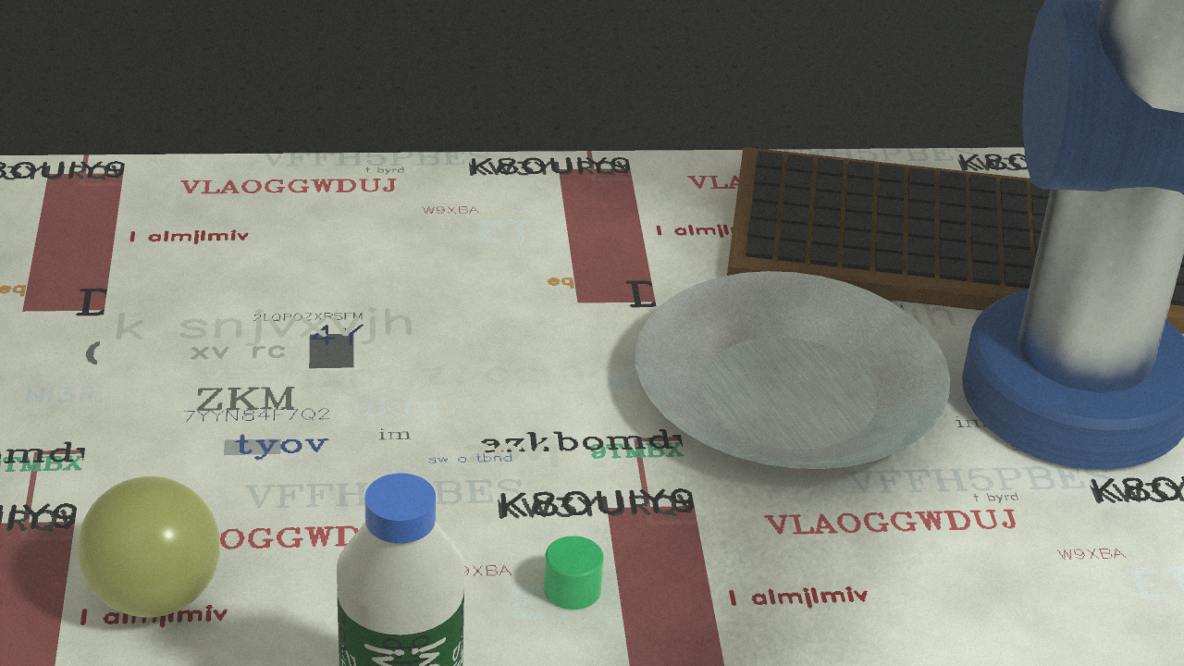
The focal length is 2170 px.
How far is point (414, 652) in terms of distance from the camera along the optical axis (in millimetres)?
940

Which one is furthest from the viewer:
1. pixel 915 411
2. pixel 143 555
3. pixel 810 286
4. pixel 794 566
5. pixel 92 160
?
pixel 92 160

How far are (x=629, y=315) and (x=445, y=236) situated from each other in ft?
0.429

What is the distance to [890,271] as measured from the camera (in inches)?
50.11

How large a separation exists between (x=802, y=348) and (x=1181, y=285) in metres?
0.235

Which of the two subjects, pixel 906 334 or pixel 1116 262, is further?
pixel 906 334

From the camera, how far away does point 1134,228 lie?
1095 millimetres

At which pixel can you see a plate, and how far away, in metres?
(792,370), 1.212 metres

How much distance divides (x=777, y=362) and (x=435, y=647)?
0.345 metres

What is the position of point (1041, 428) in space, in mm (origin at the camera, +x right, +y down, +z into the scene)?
(238, 51, 1153)

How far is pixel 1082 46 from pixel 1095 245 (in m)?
0.114

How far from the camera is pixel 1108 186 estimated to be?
3.546 ft

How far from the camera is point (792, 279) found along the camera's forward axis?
4.101 feet

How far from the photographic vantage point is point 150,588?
1005 millimetres

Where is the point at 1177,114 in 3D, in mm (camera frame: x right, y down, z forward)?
(282, -105, 1045)

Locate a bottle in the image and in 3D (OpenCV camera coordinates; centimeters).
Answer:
(400, 582), at (-8.1, 10.6, 92.1)

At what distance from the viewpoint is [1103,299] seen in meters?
1.124

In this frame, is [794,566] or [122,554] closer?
[122,554]

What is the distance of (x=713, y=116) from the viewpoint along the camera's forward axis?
10.257ft
